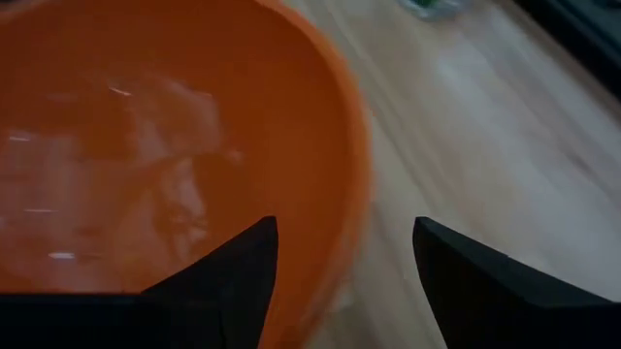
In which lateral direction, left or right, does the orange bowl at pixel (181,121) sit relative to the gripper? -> left
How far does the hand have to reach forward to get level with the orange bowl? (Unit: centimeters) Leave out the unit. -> 12.4
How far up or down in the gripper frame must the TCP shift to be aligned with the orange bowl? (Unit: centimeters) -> up: 1.4
